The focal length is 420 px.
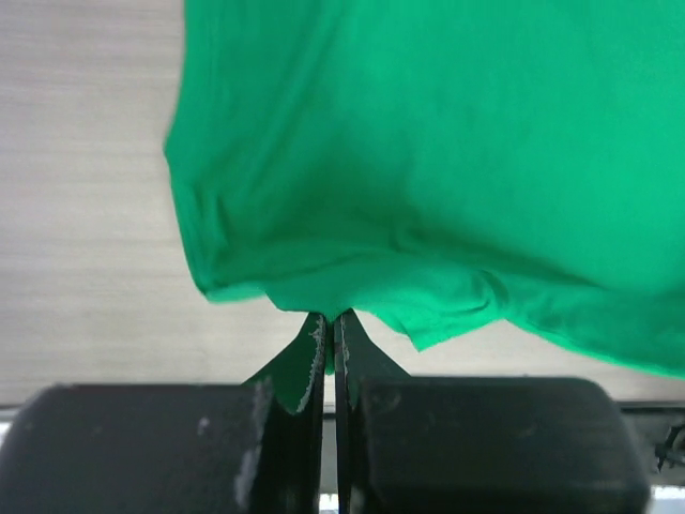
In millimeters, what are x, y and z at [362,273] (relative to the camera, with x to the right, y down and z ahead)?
(14, 11, 326)

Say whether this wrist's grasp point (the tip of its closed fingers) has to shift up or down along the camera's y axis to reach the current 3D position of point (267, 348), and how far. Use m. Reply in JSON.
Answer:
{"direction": "down", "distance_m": 0.060}

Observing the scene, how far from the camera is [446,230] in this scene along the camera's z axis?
1.062ft

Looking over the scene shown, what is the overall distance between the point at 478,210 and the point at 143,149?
0.25m

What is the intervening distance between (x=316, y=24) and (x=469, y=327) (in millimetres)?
262

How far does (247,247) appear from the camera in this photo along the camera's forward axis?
31.5cm

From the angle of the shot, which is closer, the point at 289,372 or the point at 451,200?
the point at 289,372

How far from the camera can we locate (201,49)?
10.46 inches

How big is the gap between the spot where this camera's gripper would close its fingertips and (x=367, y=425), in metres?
0.11

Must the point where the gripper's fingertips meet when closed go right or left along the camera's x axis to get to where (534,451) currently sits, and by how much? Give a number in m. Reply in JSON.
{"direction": "right", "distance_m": 0.018}

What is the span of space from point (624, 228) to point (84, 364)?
0.47 metres

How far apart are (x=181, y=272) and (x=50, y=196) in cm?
10.5

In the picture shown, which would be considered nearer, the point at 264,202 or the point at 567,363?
the point at 264,202

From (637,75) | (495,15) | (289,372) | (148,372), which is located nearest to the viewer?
(289,372)

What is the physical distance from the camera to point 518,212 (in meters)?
0.32

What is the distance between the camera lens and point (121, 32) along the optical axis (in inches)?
10.28

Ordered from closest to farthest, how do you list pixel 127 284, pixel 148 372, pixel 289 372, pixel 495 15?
pixel 289 372
pixel 495 15
pixel 127 284
pixel 148 372

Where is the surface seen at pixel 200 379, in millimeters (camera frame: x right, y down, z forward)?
(-129, 108, 378)

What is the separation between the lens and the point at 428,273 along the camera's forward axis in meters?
0.33

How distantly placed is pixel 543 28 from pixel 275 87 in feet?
0.59

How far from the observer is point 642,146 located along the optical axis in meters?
0.31

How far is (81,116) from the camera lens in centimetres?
28.0

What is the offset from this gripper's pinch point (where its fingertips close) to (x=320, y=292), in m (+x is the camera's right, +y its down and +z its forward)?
(-0.015, 0.008, 0.180)

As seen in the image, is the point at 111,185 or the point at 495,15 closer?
the point at 495,15

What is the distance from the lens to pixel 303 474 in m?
0.06

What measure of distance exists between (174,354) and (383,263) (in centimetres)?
19.9

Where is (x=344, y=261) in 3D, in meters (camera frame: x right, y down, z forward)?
(0.000, 0.002, 0.323)
